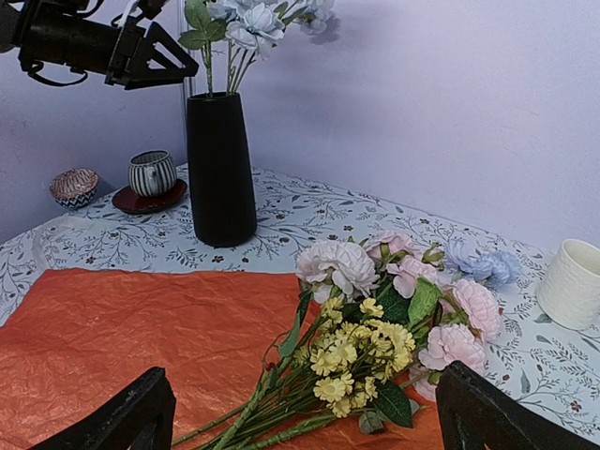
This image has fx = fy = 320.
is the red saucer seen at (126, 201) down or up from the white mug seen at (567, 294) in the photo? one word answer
Up.

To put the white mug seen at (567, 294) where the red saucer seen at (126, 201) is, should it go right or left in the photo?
Left.

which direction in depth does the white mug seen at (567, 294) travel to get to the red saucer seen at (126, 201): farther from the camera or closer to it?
Farther.

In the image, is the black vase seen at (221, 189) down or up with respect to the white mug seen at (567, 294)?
Up.

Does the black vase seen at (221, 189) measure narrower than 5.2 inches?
Yes.

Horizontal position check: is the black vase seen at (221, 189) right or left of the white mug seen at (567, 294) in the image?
Left.

